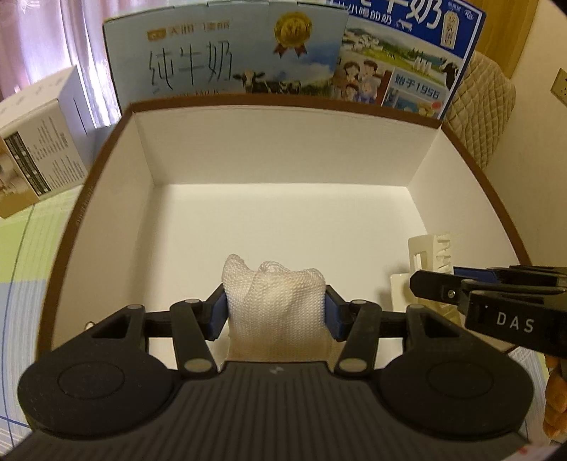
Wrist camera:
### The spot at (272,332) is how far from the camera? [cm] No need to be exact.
Roughly 13 cm.

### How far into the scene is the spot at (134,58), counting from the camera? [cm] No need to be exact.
Roughly 20 cm.

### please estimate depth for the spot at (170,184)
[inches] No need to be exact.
Roughly 12 in.

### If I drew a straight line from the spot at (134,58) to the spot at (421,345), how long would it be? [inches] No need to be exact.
Roughly 12 in.

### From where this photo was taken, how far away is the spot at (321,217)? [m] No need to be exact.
Roughly 0.29 m.

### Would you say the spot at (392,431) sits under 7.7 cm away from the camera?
Yes.

